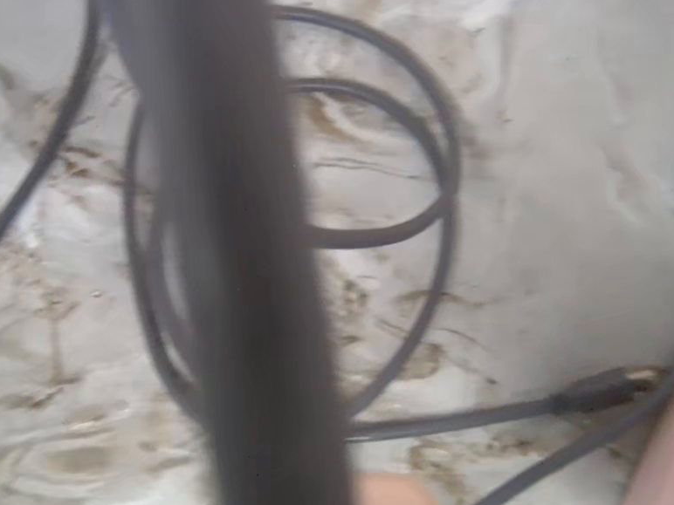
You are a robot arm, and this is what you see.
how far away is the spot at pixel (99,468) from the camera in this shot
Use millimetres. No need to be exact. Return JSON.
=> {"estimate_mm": 219}
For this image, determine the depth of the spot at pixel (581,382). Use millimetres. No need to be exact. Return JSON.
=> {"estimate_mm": 205}
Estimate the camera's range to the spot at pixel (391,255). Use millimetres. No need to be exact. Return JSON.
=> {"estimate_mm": 225}
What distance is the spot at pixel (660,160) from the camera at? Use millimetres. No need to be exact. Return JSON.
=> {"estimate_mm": 221}
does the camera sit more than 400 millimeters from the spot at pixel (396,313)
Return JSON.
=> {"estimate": false}
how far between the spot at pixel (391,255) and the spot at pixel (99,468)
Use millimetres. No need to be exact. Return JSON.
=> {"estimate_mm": 134}
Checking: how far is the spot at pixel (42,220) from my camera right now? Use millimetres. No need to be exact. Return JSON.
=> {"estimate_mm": 247}
